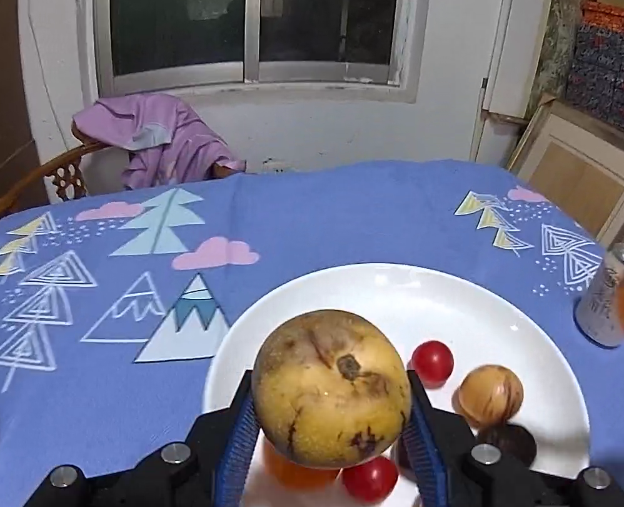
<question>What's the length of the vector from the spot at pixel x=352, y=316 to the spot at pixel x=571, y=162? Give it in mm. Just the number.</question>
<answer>1407</answer>
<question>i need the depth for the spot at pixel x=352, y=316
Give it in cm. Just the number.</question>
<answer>10.9</answer>
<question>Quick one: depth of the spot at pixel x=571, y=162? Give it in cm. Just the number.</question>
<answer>112.3</answer>
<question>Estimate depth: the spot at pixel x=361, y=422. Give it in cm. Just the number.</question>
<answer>8.8</answer>
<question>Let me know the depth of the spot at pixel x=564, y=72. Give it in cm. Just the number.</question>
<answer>124.0</answer>
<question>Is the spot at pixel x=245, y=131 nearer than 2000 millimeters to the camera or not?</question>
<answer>Yes</answer>
